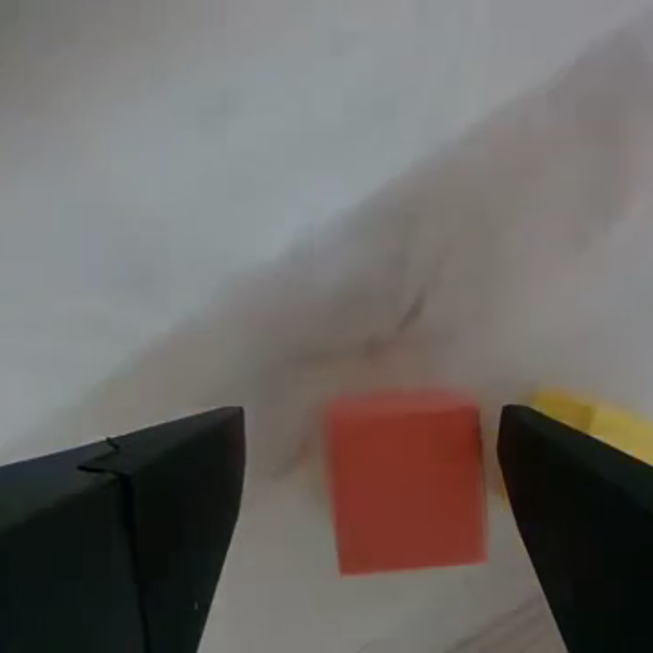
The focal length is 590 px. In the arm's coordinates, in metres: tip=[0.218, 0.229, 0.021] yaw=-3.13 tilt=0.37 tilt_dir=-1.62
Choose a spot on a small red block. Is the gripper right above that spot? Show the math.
Small red block: at (405, 481)
Where the gripper would land: (373, 434)
Offset right in the picture ≈ 0.006 m
Offset up in the picture ≈ -0.009 m
Picture right, in the arm's axes = (cos(yaw), sin(yaw)) = (cos(-3.13), sin(-3.13)) = (-1.000, -0.012)
Picture up, in the arm's axes = (-sin(yaw), cos(yaw)) = (0.012, -1.000)
Move = offset right · picture right + offset up · picture up = 0.006 · (-1.000, -0.012) + (-0.009) · (0.012, -1.000) = (-0.006, 0.009) m
New position = tip + move = (0.218, 0.229) + (-0.006, 0.009) = (0.212, 0.238) m
Distance to move = √((-0.006)² + 0.009²) = 0.011 m
Lined up (within 0.02 m)? 0.011 < 0.02, so yes
